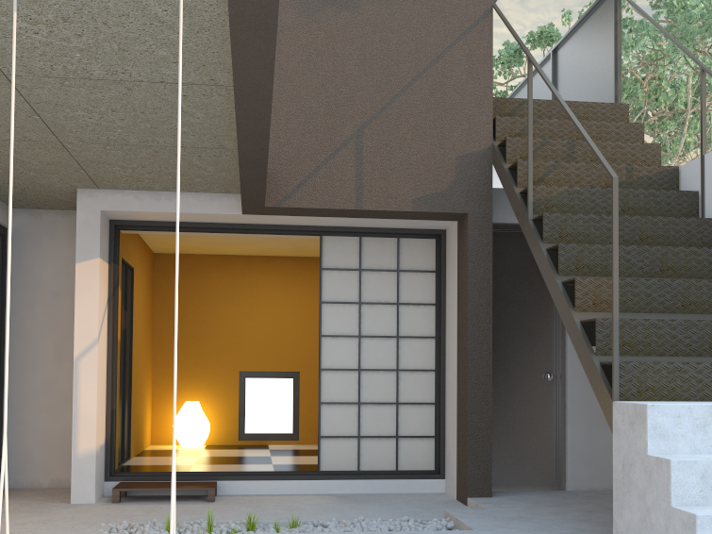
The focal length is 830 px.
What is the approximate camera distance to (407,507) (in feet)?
18.3

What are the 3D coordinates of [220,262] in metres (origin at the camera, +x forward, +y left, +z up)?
(9.09, 1.48, 0.04)

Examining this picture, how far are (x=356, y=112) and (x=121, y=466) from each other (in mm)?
3424

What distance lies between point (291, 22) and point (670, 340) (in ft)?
11.0

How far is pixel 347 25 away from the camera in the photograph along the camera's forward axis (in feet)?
19.5

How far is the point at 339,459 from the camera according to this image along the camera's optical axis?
6326 mm

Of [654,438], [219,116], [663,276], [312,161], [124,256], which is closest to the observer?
[654,438]

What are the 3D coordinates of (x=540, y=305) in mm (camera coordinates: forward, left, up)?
(6305, -1399, -291)

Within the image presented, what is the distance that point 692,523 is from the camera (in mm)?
3073

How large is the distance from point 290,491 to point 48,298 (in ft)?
7.99

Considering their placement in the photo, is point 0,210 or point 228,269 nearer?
point 0,210

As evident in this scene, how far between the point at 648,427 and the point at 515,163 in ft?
8.12

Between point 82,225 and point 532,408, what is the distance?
3.52 metres

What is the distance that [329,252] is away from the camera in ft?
21.4

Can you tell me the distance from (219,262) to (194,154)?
4220mm

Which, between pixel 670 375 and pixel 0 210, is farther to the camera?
pixel 0 210

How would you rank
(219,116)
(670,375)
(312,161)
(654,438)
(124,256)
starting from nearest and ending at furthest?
(654,438)
(670,375)
(219,116)
(312,161)
(124,256)

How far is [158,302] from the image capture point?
896 cm

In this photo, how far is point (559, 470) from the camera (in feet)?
20.1

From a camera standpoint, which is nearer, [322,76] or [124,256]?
[322,76]

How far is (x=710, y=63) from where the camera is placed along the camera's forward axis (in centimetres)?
1165

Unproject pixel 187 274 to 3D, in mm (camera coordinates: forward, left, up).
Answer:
(9036, 1826, -80)

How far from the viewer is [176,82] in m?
3.76
